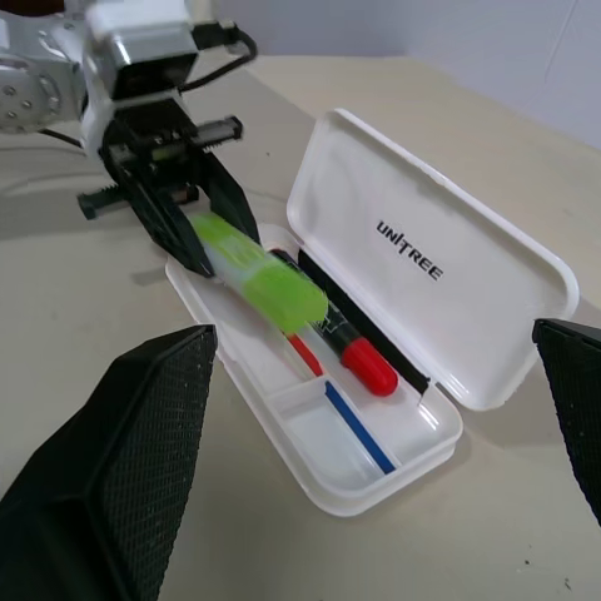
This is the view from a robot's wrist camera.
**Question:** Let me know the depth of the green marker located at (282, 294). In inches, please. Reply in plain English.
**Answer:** The distance between the lens and the green marker located at (282, 294) is 10.3 in.

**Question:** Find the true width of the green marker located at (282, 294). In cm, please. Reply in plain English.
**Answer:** For the green marker located at (282, 294), the width is 2.8 cm.

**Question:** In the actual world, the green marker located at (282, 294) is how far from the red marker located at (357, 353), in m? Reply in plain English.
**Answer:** The red marker located at (357, 353) lies at a distance from the green marker located at (282, 294) of about 0.064 m.

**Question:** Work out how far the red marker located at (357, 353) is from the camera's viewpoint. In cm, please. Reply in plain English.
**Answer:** Along the camera's viewing axis, the red marker located at (357, 353) is 29.7 cm out.

